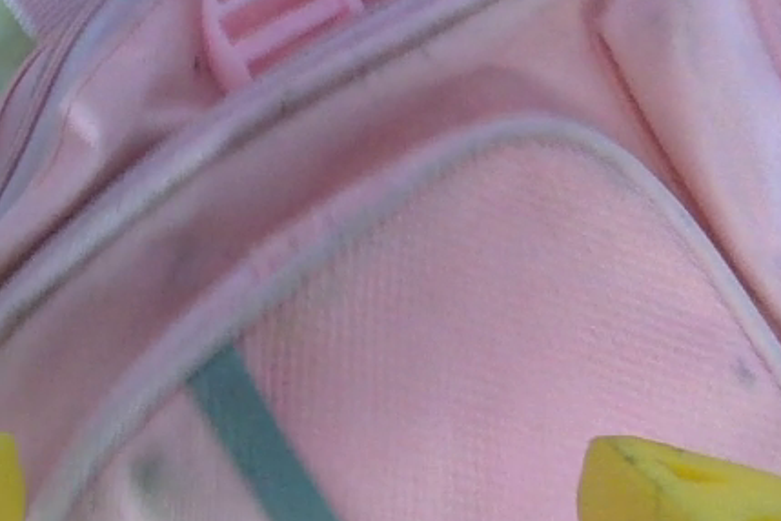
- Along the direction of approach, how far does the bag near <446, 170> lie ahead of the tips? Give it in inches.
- 1.6 inches
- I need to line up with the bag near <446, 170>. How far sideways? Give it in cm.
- right by 2.4 centimetres
